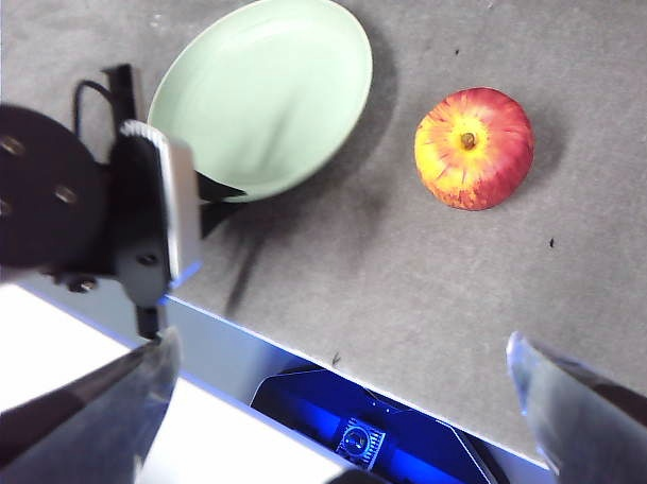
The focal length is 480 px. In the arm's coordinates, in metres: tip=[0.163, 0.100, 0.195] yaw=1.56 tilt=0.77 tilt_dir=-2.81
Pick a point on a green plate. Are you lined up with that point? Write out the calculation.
Green plate: at (266, 91)
Spot straight below the gripper: (438, 391)
Error right in the picture: about -0.136 m
Error up in the picture: about 0.254 m
Picture right, in the arm's axes = (cos(yaw), sin(yaw)) = (cos(1.56), sin(1.56)) = (0.011, 1.000)
Picture up, in the arm's axes = (-sin(yaw), cos(yaw)) = (-1.000, 0.011)
Move = error right * picture right + error up * picture up = -0.136 * (0.011, 1.000) + 0.254 * (-1.000, 0.011) = (-0.255, -0.133) m
New position = tip + move = (0.163, 0.100) + (-0.255, -0.133) = (-0.092, -0.033) m
Distance to move = sqrt((-0.255)^2 + (-0.133)^2) = 0.288 m
Lined up (within 0.02 m)? 0.288 >= 0.02, so no
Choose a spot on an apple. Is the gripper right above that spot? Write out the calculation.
Apple: at (475, 150)
Spot straight below the gripper: (438, 391)
Error right in the picture: about 0.037 m
Error up in the picture: about 0.130 m
Picture right, in the arm's axes = (cos(yaw), sin(yaw)) = (cos(1.56), sin(1.56)) = (0.011, 1.000)
Picture up, in the arm's axes = (-sin(yaw), cos(yaw)) = (-1.000, 0.011)
Move = error right * picture right + error up * picture up = 0.037 * (0.011, 1.000) + 0.130 * (-1.000, 0.011) = (-0.130, 0.038) m
New position = tip + move = (0.163, 0.100) + (-0.130, 0.038) = (0.033, 0.138) m
Distance to move = sqrt((-0.130)^2 + 0.038^2) = 0.135 m
Lined up (within 0.02 m)? 0.135 >= 0.02, so no
